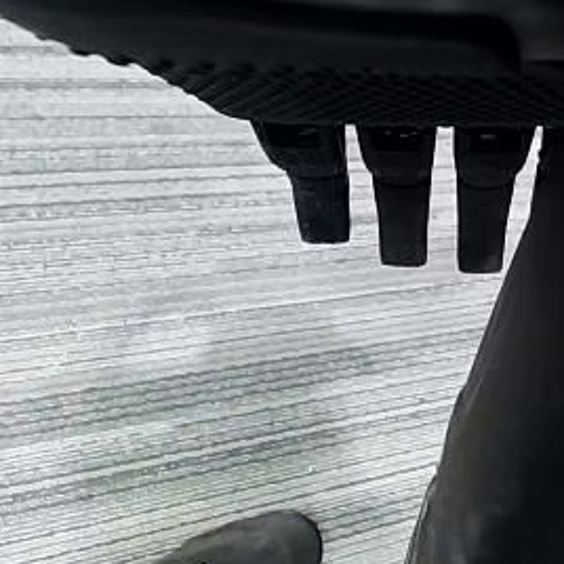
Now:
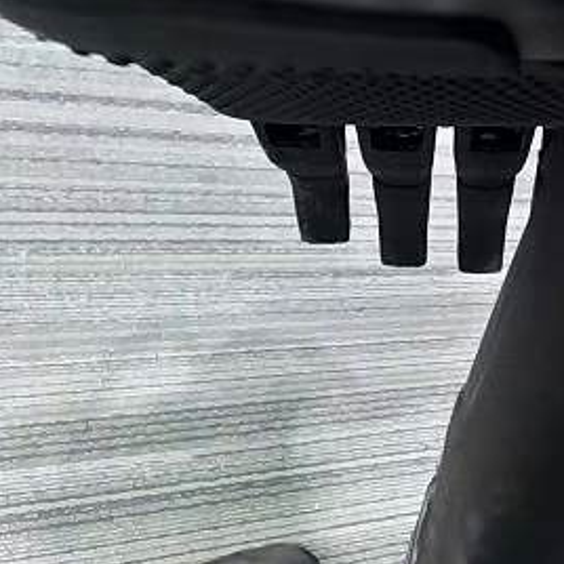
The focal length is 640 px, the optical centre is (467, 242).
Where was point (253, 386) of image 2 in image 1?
[232, 349]
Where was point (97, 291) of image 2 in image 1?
[53, 258]
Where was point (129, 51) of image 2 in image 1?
on the gripper
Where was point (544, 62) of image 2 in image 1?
on the gripper
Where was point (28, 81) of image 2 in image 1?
out of view
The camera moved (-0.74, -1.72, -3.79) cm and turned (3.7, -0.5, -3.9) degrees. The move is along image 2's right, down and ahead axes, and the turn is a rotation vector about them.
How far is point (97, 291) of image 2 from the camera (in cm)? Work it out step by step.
Match in image 1: (53, 258)
Lens distortion: small
With the camera's turn undone = (53, 258) rotated by (-3.7, 0.5, 3.9) degrees = (58, 271)
Shift in x = 58 − 97 = -39 px
Pixels from centre = 58 − 467 = -409 px
Depth = (focal length × move right − pixels from centre × move ahead) / shift = (640 × (-0.74) − (-409) × (-3.79)) / (-39) = (-473.6 − 1550.11) / (-39) = -2023.71 / (-39) = 51.9 cm
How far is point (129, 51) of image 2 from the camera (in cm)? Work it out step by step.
Match in image 1: it moves with the camera, so can't triangulate
Depth ≈ 6.4 cm
